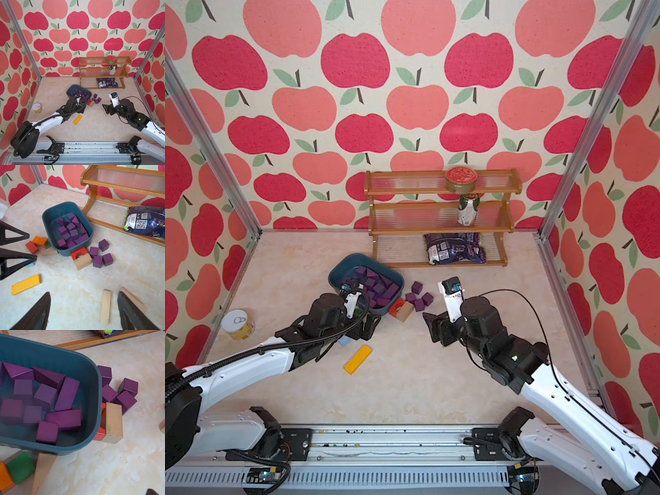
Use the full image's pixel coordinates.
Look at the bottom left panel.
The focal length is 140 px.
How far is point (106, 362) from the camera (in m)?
0.338
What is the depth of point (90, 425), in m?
0.202
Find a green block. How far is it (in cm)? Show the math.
Location: (21, 468)
Edges: (15, 458), (27, 477)
Size in pixels = √((27 - 15)² + (477 - 458)²) = 22 px
Physical size ≈ 3.0 cm
Depth = focal length · physical size / size in pixels = 140 · 3.0 / 22 = 19.1 cm
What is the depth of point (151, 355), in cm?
38.0
